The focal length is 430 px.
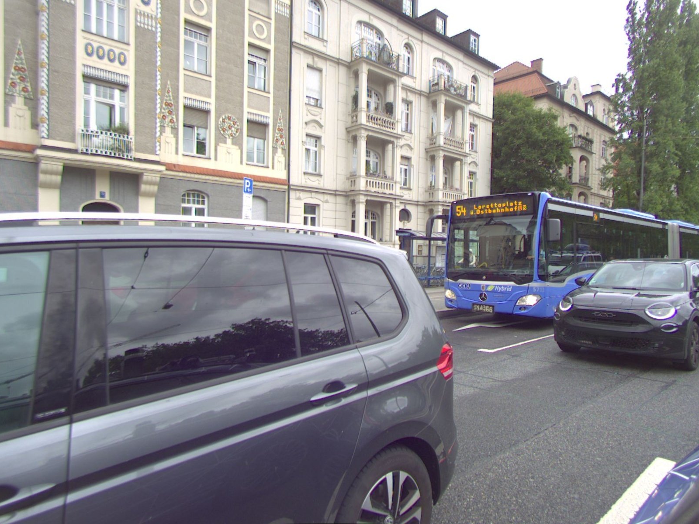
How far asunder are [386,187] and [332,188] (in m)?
3.60

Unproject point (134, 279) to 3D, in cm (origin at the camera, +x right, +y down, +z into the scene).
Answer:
(-74, 6, 147)

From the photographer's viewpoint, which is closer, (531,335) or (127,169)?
(531,335)

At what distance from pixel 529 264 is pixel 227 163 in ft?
52.0

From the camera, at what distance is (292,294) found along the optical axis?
129 inches

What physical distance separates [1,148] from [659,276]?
19938mm

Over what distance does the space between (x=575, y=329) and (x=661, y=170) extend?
125 ft

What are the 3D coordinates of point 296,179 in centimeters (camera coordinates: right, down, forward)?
(-296, -442, 2386)

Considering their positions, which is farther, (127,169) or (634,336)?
(127,169)

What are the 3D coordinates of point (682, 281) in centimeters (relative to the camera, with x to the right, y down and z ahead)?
(552, 31, 740)

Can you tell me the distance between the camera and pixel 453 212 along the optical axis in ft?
35.8

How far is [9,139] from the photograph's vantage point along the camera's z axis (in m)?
15.3

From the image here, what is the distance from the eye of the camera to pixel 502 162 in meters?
37.1

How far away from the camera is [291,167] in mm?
23622

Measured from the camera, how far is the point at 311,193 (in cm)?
2460

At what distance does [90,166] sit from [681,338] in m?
18.8

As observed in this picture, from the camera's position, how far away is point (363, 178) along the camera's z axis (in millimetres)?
25454

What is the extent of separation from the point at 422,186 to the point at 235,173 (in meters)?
14.6

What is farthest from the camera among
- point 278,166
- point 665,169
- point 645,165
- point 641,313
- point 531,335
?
point 645,165

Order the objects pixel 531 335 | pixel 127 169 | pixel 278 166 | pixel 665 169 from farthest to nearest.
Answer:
pixel 665 169 → pixel 278 166 → pixel 127 169 → pixel 531 335

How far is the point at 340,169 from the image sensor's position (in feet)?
84.8

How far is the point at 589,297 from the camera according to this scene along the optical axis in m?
6.33

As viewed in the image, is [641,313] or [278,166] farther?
[278,166]
